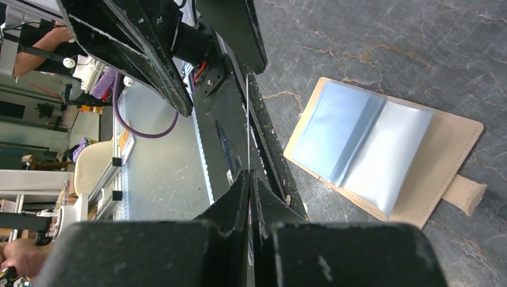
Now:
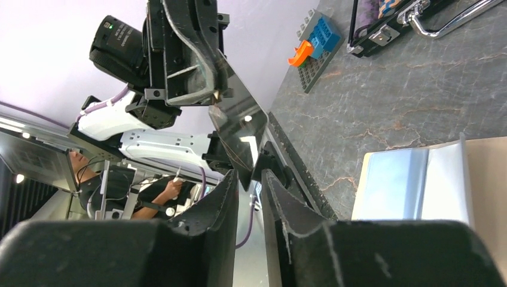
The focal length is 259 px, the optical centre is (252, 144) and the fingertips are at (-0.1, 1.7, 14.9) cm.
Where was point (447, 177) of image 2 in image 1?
[393, 135]
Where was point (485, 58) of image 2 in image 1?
[484, 17]
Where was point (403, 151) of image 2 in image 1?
[362, 93]
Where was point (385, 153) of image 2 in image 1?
[343, 87]
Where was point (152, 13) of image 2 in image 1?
out of view
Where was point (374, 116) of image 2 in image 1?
[342, 35]
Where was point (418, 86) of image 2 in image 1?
[403, 18]
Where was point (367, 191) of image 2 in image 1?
[314, 119]
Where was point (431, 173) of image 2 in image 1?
[380, 126]
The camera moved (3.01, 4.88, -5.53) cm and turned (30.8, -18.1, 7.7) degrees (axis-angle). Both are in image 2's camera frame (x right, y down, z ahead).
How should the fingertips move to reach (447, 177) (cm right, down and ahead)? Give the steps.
In image 1: (393, 135)
Lens distortion: small
Corrected for the turn = (393, 135) rotated by (-30.8, 18.1, -7.7) degrees = (569, 271)
Disparity in x = 569 - 447 = 122 px
Pixels from centre = 569 - 252 = 317 px
Depth = (focal length × move right - pixels from centre × move ahead) / disparity = (259 × 3.01 - 317 × (-5.53)) / 122 = (779.59 - (-1753.01)) / 122 = 2532.6 / 122 = 20.8 cm
Right of the camera ≈ 15.9 cm
Down from the camera ≈ 2.7 cm
Offset = (right, down, depth) - fingertips = (15.9, 2.7, 20.8) - (-0.1, 1.7, 14.9) = (16.0, 1.0, 5.9) cm
Between the fingers? no
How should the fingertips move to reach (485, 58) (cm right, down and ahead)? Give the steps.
In image 1: (484, 17)
Lens distortion: small
Corrected for the turn = (484, 17) rotated by (-30.8, 18.1, -7.7) degrees = (610, 106)
Disparity in x = 610 - 485 = 125 px
Pixels from centre = 610 - 252 = 358 px
Depth = (focal length × move right - pixels from centre × move ahead) / disparity = (259 × 3.01 - 358 × (-5.53)) / 125 = (779.59 - (-1979.74)) / 125 = 2759.33 / 125 = 22.1 cm
Right of the camera ≈ 20.1 cm
Down from the camera ≈ -7.4 cm
Offset = (right, down, depth) - fingertips = (20.1, -7.4, 22.1) - (-0.1, 1.7, 14.9) = (20.2, -9.1, 7.2) cm
Between the fingers? no
